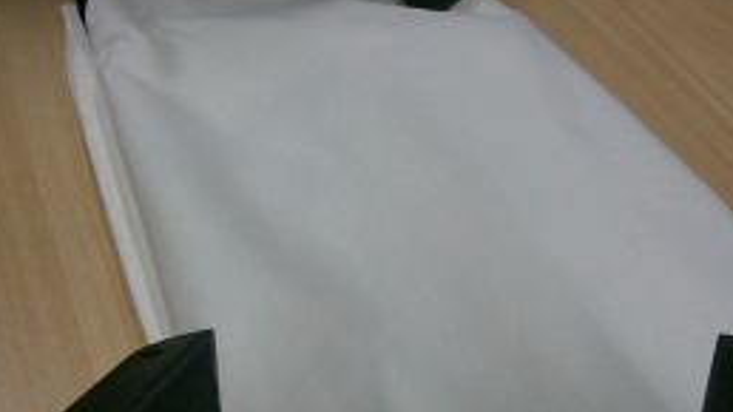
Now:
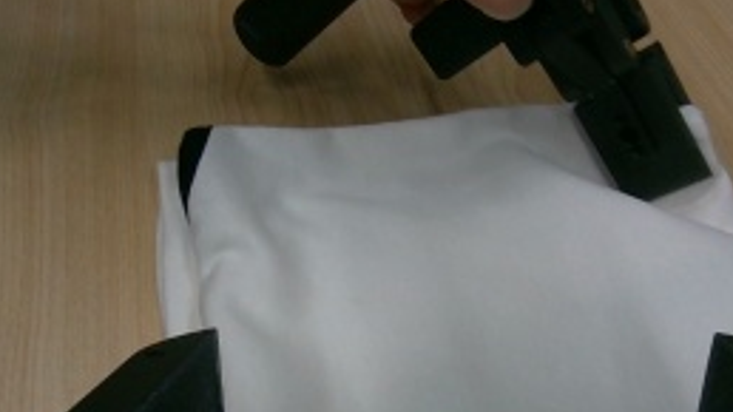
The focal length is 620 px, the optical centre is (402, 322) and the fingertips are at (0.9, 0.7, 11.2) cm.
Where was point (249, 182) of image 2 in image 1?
[133, 4]
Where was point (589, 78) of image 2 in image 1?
out of view
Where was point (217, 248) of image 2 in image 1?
[109, 40]
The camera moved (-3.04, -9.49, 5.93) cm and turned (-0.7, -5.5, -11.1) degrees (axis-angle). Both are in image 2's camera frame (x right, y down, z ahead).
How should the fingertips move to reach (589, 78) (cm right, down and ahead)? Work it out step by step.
Same point in image 1: out of view, so can't triangulate
Estimated depth ~ 15.3 cm
Right of the camera = (x - centre x) * depth / focal length = (589 - 402) * 15.3 / 620 = 4.6 cm
Down from the camera = (y - centre y) * depth / focal length = (78 - 322) * 15.3 / 620 = -6.0 cm
From the fingertips = (right, down, depth) - fingertips = (4.6, -6.0, 15.3) - (0.9, 0.7, 11.2) = (3.7, -6.7, 4.1) cm
Between the fingers? no
